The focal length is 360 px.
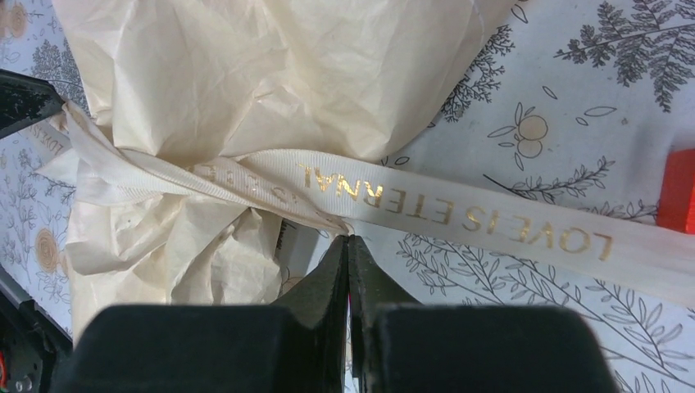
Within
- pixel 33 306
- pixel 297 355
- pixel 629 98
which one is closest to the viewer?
pixel 297 355

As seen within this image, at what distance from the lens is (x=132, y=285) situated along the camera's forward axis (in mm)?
142

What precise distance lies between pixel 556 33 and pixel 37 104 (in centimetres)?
23.2

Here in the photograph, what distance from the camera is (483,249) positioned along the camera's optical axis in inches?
5.41

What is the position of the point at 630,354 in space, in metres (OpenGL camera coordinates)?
(0.101, -0.056, -0.126)

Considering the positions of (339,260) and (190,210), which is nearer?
(339,260)

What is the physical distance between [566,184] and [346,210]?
0.084 metres

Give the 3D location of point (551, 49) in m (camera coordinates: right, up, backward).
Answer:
(0.075, 0.057, -0.132)

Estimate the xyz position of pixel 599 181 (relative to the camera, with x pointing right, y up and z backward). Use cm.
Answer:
(9.0, 0.7, -12.7)

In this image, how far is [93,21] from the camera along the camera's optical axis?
0.105 metres

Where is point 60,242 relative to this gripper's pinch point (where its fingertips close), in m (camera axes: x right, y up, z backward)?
(-0.246, -0.017, -0.148)

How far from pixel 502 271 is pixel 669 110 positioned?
79 millimetres

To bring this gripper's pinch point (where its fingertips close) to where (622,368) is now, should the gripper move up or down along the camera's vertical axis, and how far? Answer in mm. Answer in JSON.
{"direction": "down", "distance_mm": 43}

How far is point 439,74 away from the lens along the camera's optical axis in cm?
11.2

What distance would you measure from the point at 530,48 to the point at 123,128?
15.2 centimetres

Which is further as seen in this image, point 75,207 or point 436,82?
point 75,207

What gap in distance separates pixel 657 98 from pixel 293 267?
167mm

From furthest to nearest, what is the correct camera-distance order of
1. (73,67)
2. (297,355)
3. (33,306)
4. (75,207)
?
(33,306)
(73,67)
(75,207)
(297,355)

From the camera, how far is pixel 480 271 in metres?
0.148

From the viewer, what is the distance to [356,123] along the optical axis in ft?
0.415

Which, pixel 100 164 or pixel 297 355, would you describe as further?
pixel 100 164

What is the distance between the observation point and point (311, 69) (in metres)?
0.117

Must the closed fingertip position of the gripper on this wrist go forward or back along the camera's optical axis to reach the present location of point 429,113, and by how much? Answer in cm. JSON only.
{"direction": "back", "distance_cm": 2.2}

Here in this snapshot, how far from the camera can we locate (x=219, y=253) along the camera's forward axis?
0.141m

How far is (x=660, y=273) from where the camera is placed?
120mm

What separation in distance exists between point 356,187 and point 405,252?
0.146 feet

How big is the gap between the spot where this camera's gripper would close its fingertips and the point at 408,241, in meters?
0.029
